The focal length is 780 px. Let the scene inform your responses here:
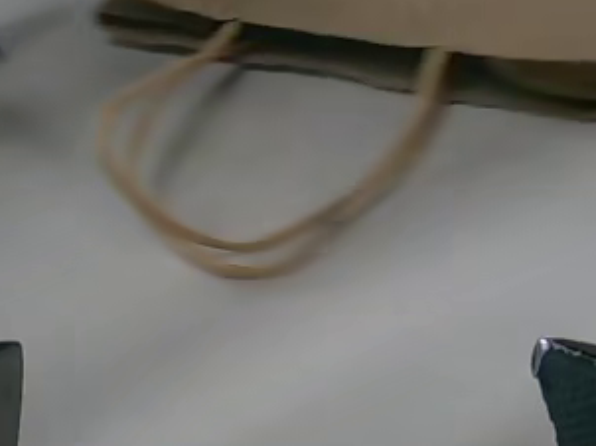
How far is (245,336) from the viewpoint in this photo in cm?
20.2

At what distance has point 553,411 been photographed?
10.2 centimetres

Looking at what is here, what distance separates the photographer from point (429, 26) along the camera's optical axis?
25.2 cm

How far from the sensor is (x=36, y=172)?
0.841ft

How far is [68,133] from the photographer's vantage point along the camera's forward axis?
268mm

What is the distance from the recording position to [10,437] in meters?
0.086

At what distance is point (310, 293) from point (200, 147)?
0.071m

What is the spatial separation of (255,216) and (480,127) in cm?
7.3

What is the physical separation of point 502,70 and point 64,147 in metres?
0.144

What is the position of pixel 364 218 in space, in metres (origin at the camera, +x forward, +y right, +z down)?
(0.226, 0.018, -0.001)

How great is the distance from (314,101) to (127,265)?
0.085 meters

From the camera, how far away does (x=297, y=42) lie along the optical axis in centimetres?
27.7

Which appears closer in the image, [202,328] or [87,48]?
[202,328]

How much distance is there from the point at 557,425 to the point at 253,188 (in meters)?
0.149

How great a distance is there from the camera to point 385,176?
236 millimetres

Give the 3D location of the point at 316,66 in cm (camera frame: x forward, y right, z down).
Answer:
(26.9, 0.6, -5.2)

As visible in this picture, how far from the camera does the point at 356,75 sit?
0.865ft

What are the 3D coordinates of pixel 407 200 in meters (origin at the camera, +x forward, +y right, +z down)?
(0.229, 0.030, -0.006)
